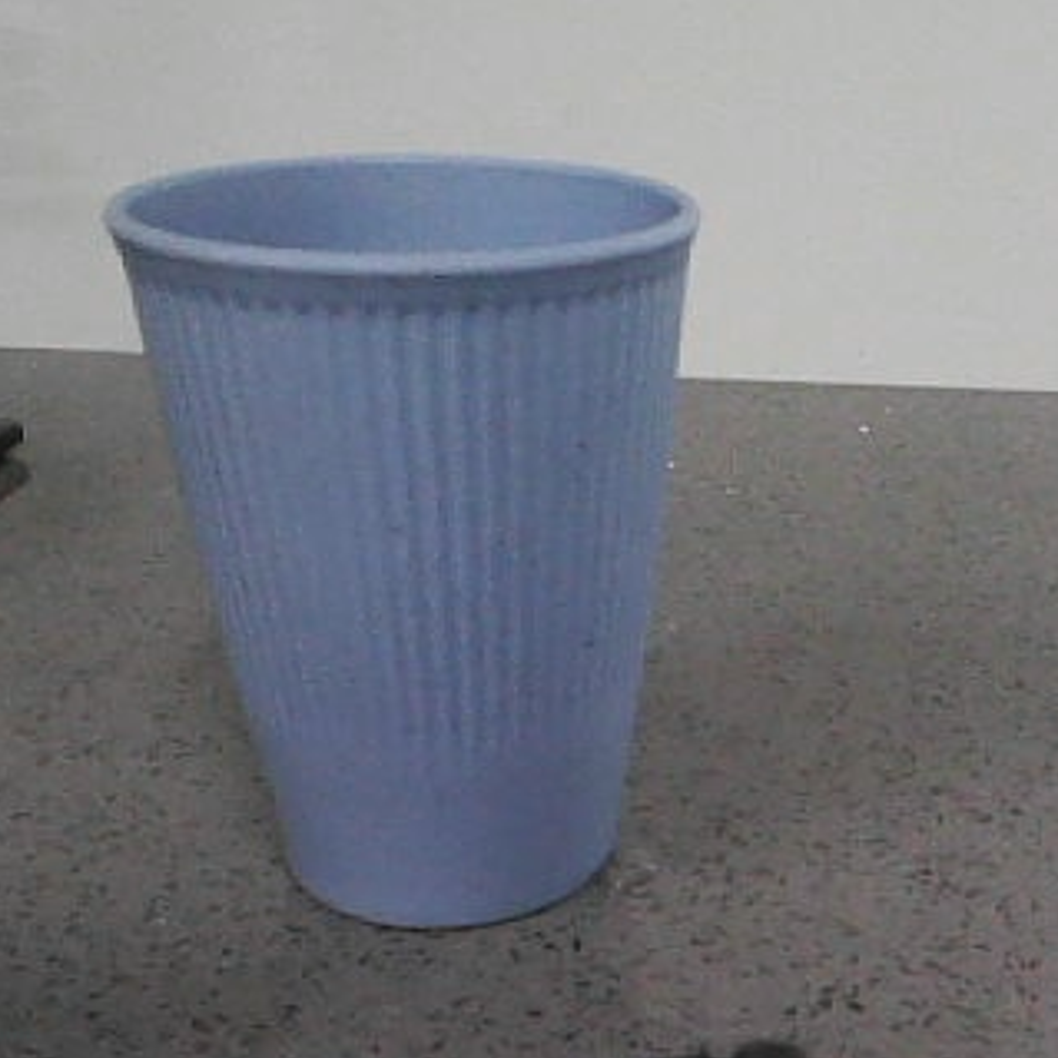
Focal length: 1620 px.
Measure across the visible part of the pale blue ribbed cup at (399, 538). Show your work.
Physical size ≈ 12.5 cm
Edge pixels: (399, 157), (399, 926)
Apparent size = 926 - 157 = 769 px
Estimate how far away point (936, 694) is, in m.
0.34
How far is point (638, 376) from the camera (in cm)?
22.1
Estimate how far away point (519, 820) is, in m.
0.25
